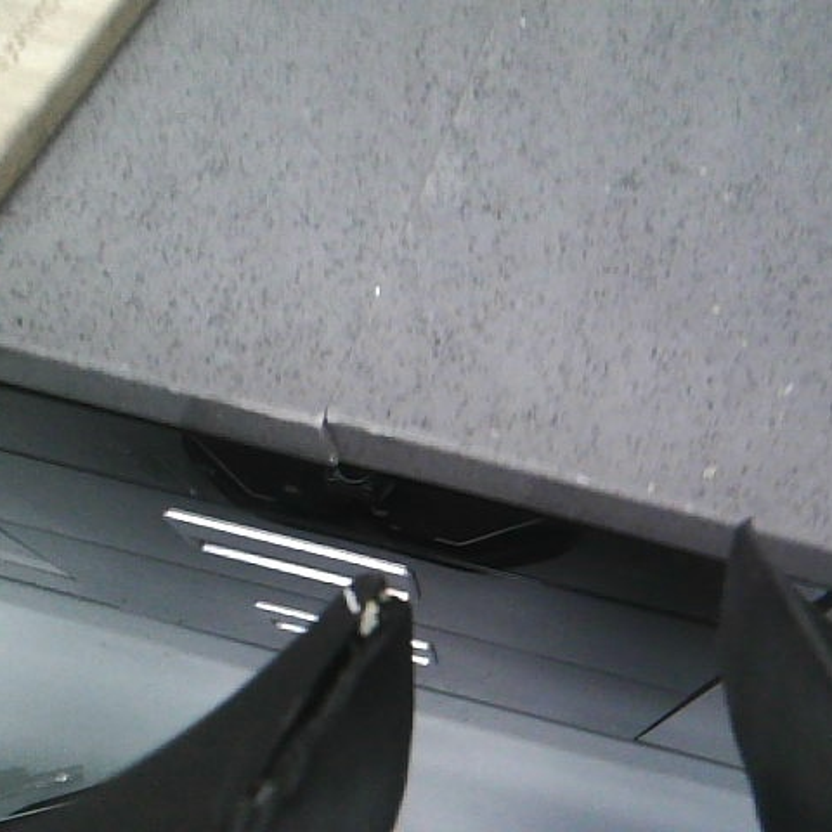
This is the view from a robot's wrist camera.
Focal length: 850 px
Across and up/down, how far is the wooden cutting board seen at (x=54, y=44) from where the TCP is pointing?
You'd go 21.5 cm left and 8.3 cm up.
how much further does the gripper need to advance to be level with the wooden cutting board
Approximately 29.9 cm.
